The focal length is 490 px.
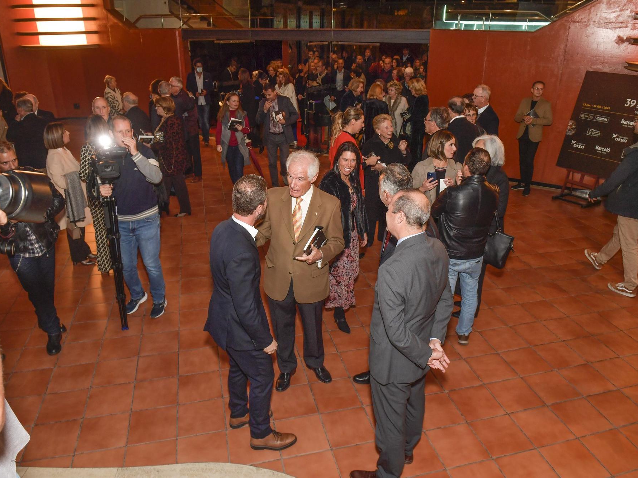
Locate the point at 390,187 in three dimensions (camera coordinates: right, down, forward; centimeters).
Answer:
(50, -36, 337)

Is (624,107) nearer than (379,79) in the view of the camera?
Yes

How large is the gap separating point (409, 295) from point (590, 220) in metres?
5.98

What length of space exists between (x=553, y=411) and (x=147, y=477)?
2844mm

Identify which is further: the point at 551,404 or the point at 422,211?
the point at 551,404

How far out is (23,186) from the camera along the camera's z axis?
163cm

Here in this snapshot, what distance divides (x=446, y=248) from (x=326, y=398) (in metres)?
1.52

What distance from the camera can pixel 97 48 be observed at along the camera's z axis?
13810mm

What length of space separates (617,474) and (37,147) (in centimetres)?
695

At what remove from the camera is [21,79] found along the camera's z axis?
12902mm

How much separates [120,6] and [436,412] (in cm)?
1343

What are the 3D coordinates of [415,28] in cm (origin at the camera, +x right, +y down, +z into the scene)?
(188, -407, 945)

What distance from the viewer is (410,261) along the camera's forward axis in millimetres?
2432

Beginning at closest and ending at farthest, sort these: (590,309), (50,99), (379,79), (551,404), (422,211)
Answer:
(422,211), (551,404), (590,309), (379,79), (50,99)

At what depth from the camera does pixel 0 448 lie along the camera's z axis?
1.46 m

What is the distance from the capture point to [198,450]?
321 centimetres

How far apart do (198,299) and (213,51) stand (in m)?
9.97

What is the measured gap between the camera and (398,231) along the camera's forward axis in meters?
2.53

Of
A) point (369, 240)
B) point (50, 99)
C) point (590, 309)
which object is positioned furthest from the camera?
point (50, 99)

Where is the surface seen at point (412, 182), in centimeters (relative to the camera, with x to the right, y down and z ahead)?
(69, -41, 358)

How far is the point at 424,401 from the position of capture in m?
2.94

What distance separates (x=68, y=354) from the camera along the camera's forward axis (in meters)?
4.16

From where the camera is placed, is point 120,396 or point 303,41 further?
point 303,41
